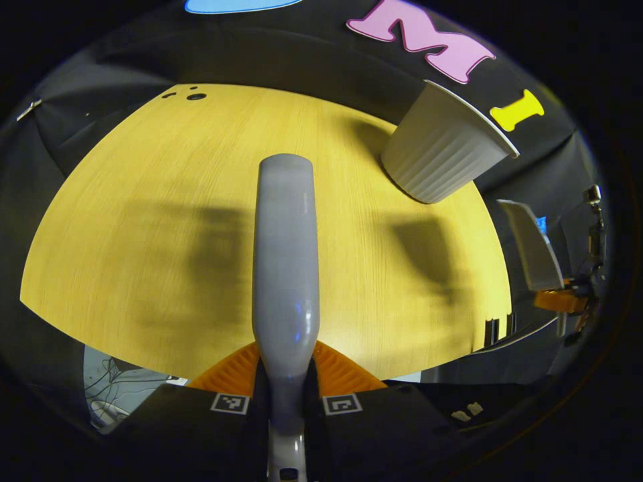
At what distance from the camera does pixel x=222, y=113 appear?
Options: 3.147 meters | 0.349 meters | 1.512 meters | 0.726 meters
0.349 meters
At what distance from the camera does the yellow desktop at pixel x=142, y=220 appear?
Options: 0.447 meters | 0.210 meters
0.210 meters
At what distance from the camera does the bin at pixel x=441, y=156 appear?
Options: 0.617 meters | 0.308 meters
0.308 meters
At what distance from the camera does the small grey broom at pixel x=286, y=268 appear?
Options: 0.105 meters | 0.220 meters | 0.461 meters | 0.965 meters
0.105 meters
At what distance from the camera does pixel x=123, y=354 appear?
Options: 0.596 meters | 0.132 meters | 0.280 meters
0.132 meters
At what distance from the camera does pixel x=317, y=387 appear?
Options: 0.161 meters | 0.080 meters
0.080 meters
